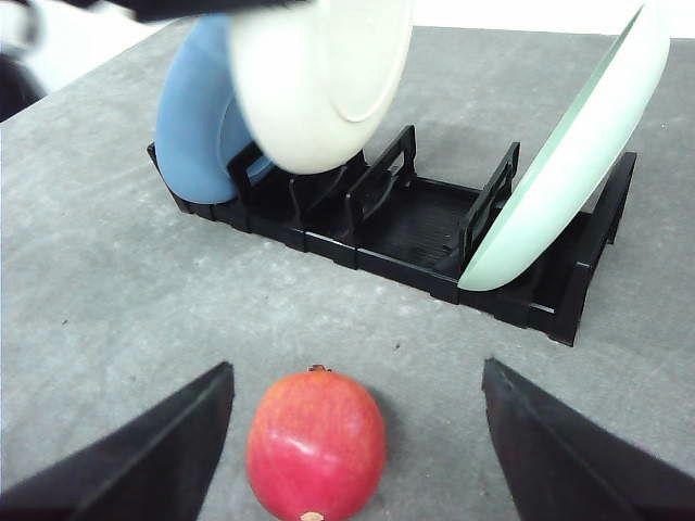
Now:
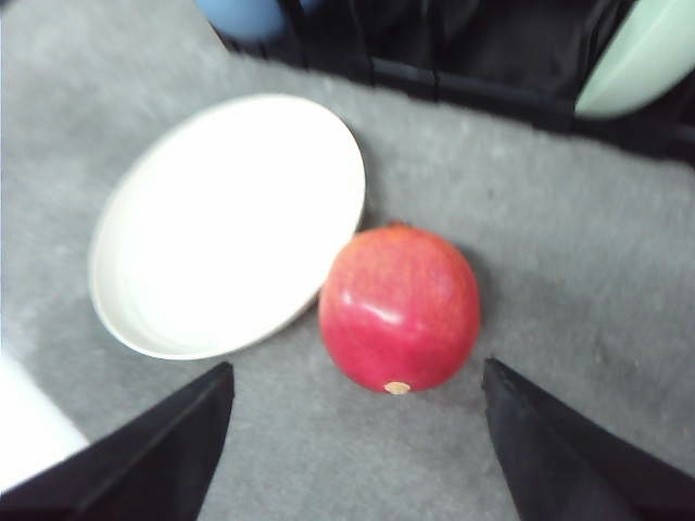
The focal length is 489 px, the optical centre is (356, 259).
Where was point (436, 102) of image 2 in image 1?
[355, 268]
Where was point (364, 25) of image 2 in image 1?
[301, 205]
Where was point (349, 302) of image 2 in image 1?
[274, 435]
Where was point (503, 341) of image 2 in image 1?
[405, 477]
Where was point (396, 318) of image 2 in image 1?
[314, 451]
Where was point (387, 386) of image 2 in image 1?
[303, 517]
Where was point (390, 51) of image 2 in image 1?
[320, 225]
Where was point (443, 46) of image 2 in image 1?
[362, 227]
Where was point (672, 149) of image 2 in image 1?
[531, 320]
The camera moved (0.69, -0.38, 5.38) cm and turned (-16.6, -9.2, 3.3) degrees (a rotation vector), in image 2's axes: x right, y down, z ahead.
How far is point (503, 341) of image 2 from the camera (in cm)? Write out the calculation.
In image 1: (405, 477)
Lens distortion: small
With the camera's turn undone = (405, 477) rotated by (16.6, 9.2, -3.3) degrees = (488, 321)
Disparity in y = 321 - 341 = -20 px
Pixels from centre = 321 - 259 = 62 px
Depth = (focal length · move down - pixels from centre · move ahead) / disparity = (489 · (-0.38) - 62 · 5.38) / (-20) = (-185.82 - 333.56) / (-20) = -519.38 / (-20) = 26.0 cm
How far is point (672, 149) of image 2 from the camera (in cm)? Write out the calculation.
In image 1: (531, 320)
Lens distortion: small
With the camera's turn undone = (531, 320) rotated by (16.6, 9.2, -3.3) degrees = (628, 163)
Disparity in x = 628 - 672 = -44 px
Pixels from centre = 628 - 356 = 272 px
Depth = (focal length · move right - pixels from centre · move ahead) / disparity = (489 · 0.69 - 272 · 5.38) / (-44) = (337.41 - 1463.36) / (-44) = -1125.95 / (-44) = 25.6 cm
